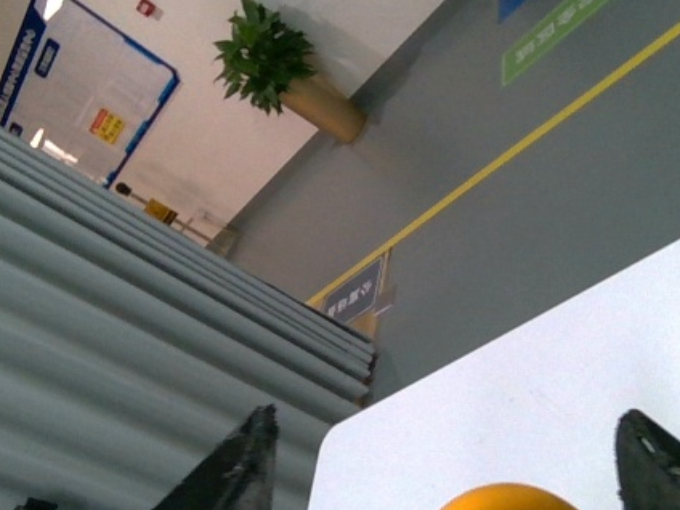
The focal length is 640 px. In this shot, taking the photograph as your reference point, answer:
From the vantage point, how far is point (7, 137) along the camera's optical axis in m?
1.895

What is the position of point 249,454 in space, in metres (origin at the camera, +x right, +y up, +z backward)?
(-0.012, -0.027, -0.084)

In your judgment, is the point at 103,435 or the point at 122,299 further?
the point at 122,299

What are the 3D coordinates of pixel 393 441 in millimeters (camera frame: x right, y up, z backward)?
(57, -197, -661)

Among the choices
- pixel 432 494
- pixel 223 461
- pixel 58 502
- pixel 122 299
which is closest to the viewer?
pixel 223 461

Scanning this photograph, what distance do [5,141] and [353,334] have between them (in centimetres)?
126.1

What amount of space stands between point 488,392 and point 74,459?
1.356 m

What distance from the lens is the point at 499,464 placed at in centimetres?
51.6

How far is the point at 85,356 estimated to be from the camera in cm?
173.0

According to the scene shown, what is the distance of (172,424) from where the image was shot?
1772mm

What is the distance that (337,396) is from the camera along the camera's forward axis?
6.942 feet

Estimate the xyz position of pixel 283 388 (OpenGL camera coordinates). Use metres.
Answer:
(-0.176, -0.423, -2.010)

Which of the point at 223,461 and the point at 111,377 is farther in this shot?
the point at 111,377

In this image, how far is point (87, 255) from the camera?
1876 mm

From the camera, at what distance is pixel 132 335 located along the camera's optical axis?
1812mm

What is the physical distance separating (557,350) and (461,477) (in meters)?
0.140

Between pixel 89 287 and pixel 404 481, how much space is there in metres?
1.431

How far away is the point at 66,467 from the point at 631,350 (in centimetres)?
149.4

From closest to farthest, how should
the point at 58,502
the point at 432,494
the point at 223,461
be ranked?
the point at 223,461
the point at 432,494
the point at 58,502

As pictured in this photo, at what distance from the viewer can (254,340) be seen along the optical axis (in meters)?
2.054

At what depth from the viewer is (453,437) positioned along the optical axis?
584mm

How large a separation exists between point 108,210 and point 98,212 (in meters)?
0.032

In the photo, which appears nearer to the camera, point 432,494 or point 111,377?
point 432,494
